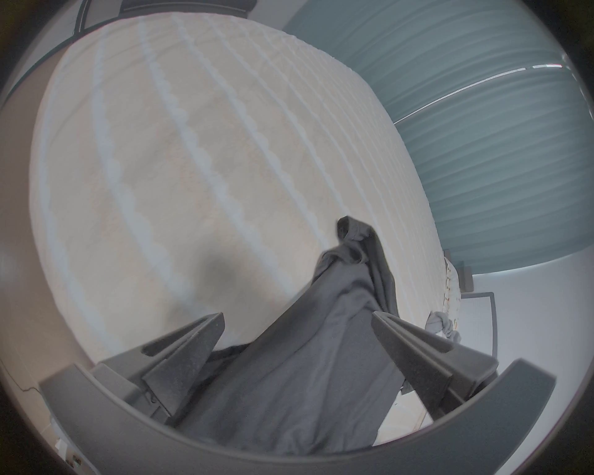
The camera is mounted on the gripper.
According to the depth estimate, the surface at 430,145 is 96.7 centimeters from the camera.
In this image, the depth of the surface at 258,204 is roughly 15.9 centimeters.
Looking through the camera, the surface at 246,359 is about 11.3 centimeters away.
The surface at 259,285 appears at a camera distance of 14.4 centimeters.
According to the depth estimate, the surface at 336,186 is 24.5 centimeters from the camera.
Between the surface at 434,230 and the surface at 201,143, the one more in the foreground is the surface at 201,143.
